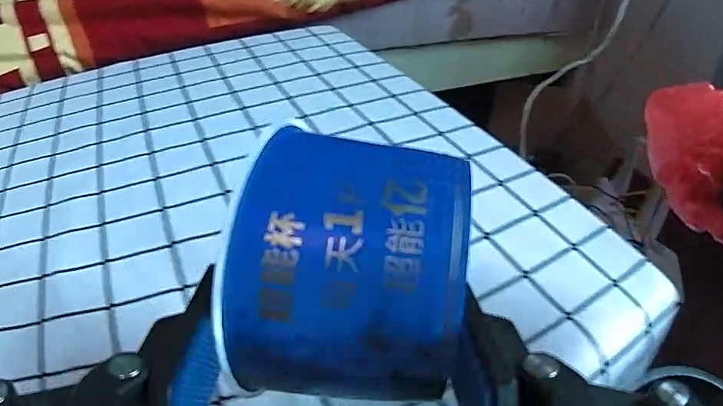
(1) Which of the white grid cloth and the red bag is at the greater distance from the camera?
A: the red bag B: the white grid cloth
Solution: B
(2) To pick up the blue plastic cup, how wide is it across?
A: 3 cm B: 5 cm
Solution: B
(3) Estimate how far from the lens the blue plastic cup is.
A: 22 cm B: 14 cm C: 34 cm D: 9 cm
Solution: D
